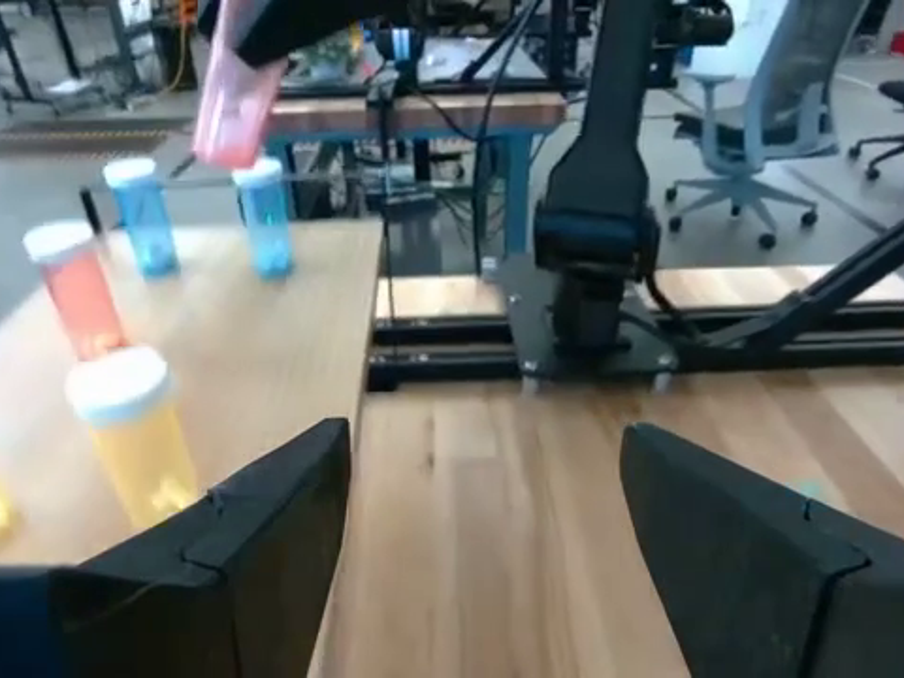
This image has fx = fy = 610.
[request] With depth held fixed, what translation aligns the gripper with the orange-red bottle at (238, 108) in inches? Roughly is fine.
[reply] Left 4 inches, up 2 inches
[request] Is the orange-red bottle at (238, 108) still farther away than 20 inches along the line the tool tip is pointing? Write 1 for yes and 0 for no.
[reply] 0
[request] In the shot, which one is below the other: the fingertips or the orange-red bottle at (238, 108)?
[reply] The fingertips
